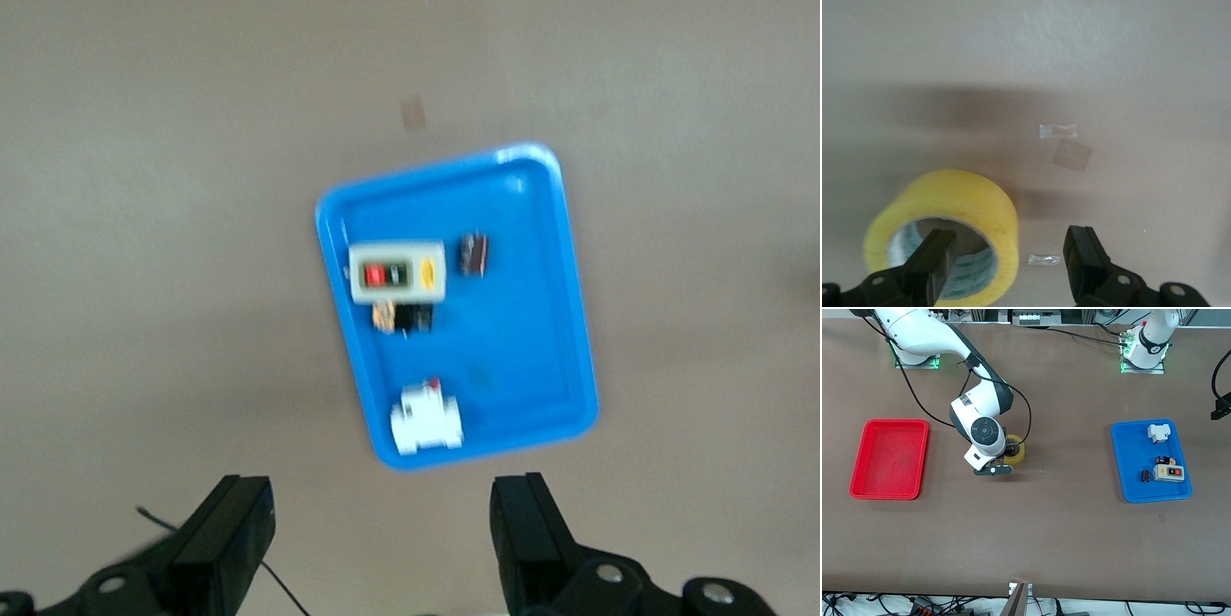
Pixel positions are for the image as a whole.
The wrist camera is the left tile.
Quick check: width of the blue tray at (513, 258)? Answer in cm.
Around 26.5 cm, I'd say.
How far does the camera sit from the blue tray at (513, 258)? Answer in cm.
Roughly 56.1 cm.
